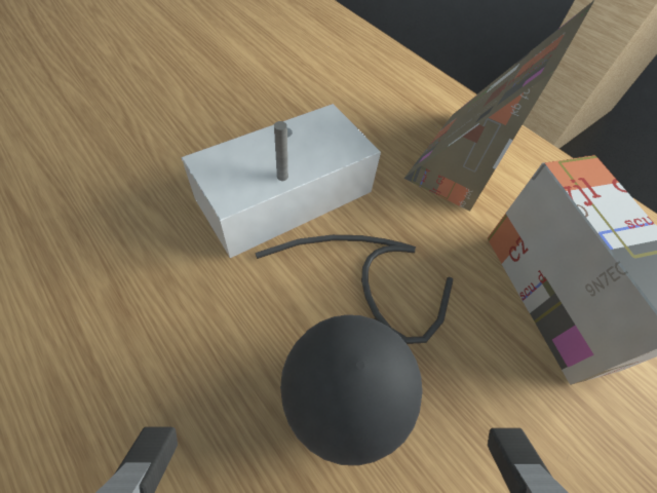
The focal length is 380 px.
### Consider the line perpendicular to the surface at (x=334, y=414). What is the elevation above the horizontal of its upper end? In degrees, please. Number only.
54

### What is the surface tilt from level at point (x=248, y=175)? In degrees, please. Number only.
0

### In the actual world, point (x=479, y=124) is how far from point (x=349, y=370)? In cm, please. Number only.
17.5

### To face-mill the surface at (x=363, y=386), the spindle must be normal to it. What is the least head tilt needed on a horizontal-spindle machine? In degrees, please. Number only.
78

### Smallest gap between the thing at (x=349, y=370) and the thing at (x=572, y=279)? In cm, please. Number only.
9.9

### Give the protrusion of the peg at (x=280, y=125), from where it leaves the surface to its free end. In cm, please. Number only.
4.0

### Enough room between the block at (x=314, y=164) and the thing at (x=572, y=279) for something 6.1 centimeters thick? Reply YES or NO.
YES

